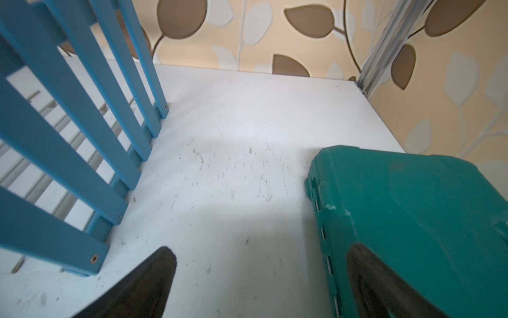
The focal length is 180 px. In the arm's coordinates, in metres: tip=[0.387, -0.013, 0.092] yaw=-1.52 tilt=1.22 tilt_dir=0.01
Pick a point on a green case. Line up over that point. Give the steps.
Green case: pixel (412, 220)
Spot straight below the gripper: (248, 287)
Offset right in the picture ≈ 0.133 m
Offset up in the picture ≈ 0.039 m
Picture right, in the arm's axes = (cos(yaw), sin(yaw)) = (cos(-1.52), sin(-1.52)) = (0.051, -0.999)
Picture up, in the arm's axes = (-sin(yaw), cos(yaw)) = (0.999, 0.051)
Move = offset right · picture right + offset up · picture up = 0.133 · (0.051, -0.999) + 0.039 · (0.999, 0.051) = (0.046, -0.131) m
Target = tip + move = (0.387, -0.013) + (0.046, -0.131) = (0.433, -0.144) m
Distance to move = √(0.046² + (-0.131)²) = 0.139 m
Lined up to begin with (within 0.02 m)? 0.139 ≥ 0.02, so no
